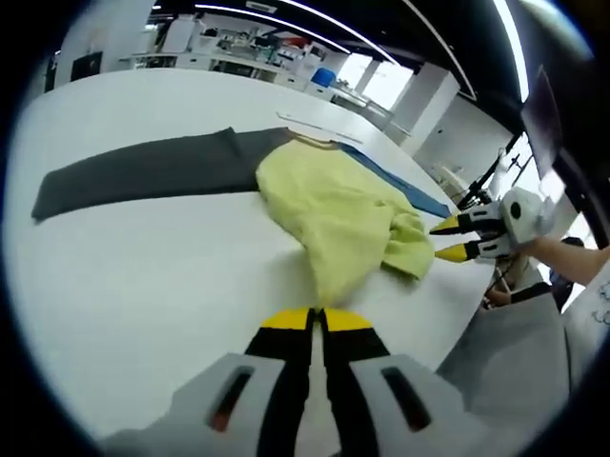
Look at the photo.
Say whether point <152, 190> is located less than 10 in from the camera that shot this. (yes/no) yes
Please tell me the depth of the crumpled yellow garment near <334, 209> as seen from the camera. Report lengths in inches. 10.1
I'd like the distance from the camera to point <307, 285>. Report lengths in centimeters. 17.1
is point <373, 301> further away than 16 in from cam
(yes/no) no
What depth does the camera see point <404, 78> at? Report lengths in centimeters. 423.1
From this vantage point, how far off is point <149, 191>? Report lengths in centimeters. 15.3
